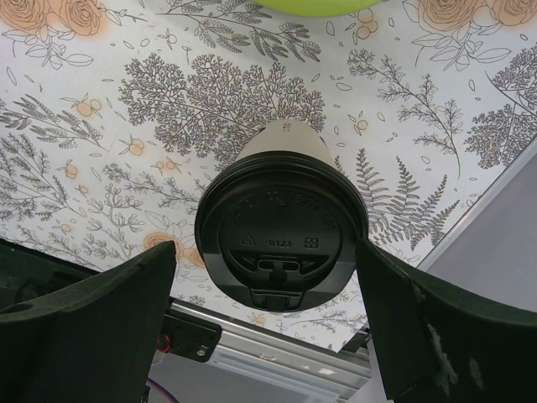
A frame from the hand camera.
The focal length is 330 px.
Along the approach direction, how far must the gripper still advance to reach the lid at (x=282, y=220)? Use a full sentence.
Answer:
To be level with the lid at (x=282, y=220), the gripper must still advance 1.2cm.
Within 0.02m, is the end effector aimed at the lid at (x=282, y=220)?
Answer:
Yes
